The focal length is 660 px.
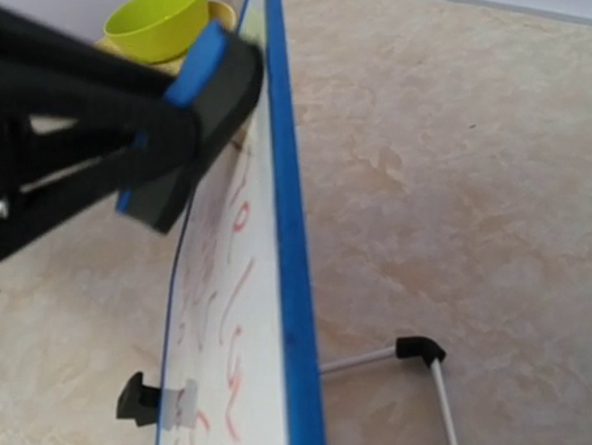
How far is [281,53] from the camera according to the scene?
0.202 m

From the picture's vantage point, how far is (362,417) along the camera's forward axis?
0.312 metres

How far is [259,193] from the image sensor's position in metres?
0.164

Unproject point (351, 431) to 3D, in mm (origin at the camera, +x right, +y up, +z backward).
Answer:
(27, -100, -308)

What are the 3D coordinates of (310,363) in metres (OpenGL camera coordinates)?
(0.002, -0.024, -0.111)

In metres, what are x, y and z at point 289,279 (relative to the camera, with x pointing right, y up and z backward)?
(-0.001, -0.011, -0.125)

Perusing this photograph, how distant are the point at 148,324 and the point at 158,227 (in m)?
0.203

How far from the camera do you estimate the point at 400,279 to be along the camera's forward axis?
0.367 metres

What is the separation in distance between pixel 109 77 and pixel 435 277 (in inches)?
8.46

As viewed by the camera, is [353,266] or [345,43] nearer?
[353,266]

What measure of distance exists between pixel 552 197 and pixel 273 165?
0.876 feet

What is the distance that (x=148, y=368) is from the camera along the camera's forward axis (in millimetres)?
379

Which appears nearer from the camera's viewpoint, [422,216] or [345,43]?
[422,216]

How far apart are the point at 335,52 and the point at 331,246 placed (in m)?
0.237

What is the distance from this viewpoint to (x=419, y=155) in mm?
439

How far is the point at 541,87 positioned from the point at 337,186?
0.162 metres

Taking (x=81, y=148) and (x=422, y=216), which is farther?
(x=422, y=216)

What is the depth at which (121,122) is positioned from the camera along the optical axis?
0.194 metres

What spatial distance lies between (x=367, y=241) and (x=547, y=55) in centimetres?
21.4

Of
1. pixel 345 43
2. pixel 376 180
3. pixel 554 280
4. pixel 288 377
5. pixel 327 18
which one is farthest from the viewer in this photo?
pixel 327 18

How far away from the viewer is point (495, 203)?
1.263ft

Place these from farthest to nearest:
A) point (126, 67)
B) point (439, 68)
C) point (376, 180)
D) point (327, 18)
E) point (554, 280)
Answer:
1. point (327, 18)
2. point (439, 68)
3. point (376, 180)
4. point (554, 280)
5. point (126, 67)

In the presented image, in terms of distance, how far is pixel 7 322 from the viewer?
45.4 cm
